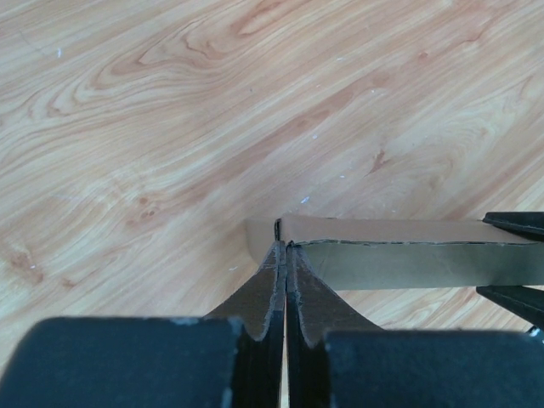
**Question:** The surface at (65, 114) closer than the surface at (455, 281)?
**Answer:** No.

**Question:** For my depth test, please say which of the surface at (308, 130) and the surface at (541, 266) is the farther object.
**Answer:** surface at (308, 130)

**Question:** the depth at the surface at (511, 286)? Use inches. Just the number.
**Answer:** 6.6

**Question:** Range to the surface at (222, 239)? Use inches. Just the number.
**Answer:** 11.3

